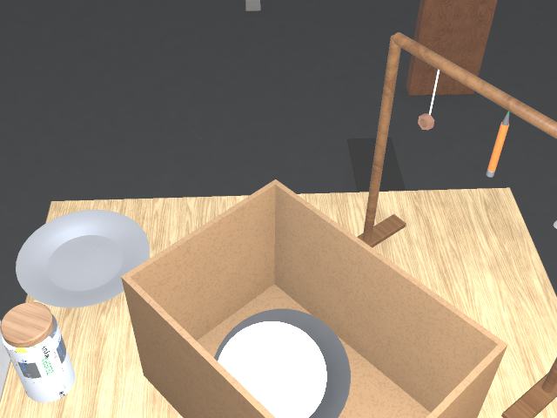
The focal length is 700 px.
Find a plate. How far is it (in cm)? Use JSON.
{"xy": [81, 258], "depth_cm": 115.5}
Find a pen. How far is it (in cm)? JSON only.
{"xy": [498, 146], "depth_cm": 85.1}
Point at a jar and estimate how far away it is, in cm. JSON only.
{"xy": [37, 352], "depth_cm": 88.5}
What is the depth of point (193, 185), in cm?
265.0
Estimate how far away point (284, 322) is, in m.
0.984
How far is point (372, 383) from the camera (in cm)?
99.4
